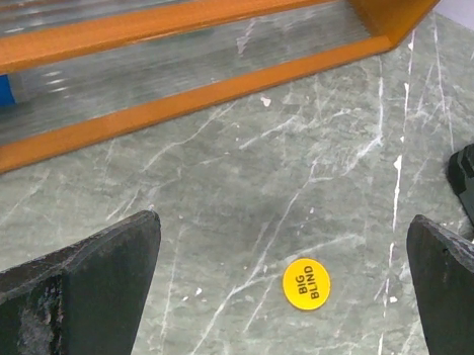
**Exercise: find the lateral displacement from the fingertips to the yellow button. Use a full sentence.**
To line the gripper up with the yellow button, it needs to move 0.4 inches to the right.

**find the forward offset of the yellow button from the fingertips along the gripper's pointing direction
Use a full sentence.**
The along-axis distance from the fingertips to the yellow button works out to 4.3 inches.

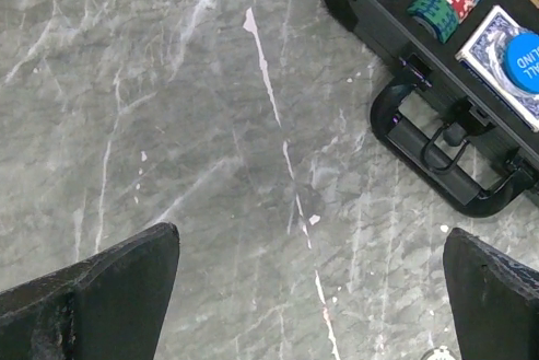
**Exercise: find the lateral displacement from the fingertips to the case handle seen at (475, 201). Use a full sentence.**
To line the gripper up with the case handle seen at (475, 201), it needs to move 4.9 inches to the right.

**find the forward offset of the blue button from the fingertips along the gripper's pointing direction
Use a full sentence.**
The along-axis distance from the fingertips to the blue button works out to 8.7 inches.

